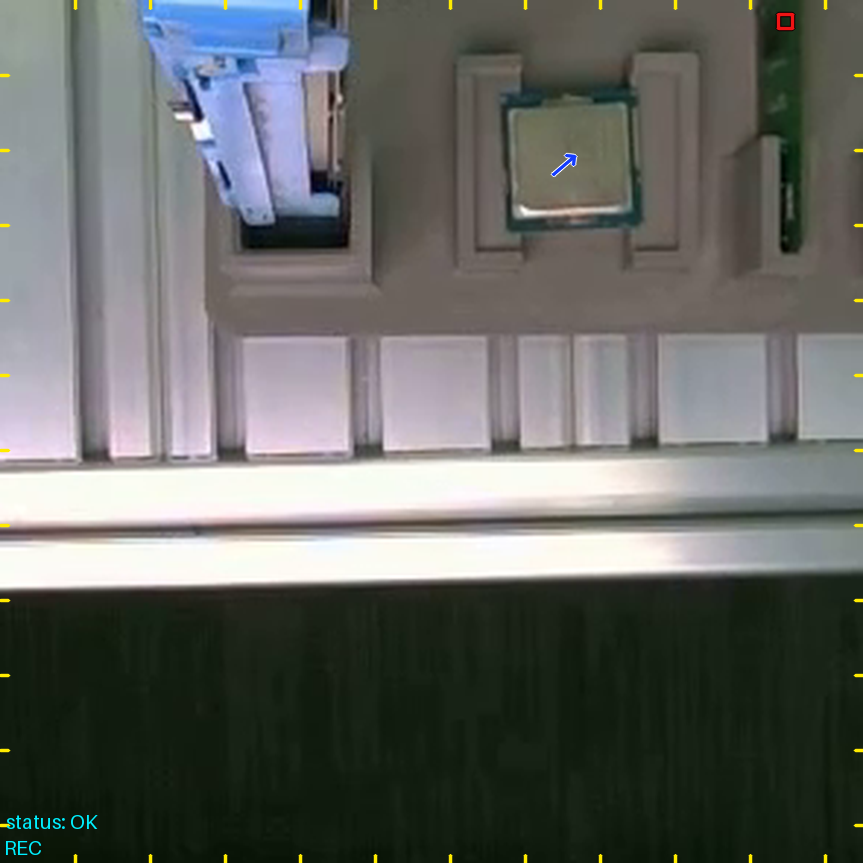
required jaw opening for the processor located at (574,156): 3.5 centimeters.
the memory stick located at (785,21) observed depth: 30.4 centimeters.
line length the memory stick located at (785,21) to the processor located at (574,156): 6.5 centimeters.
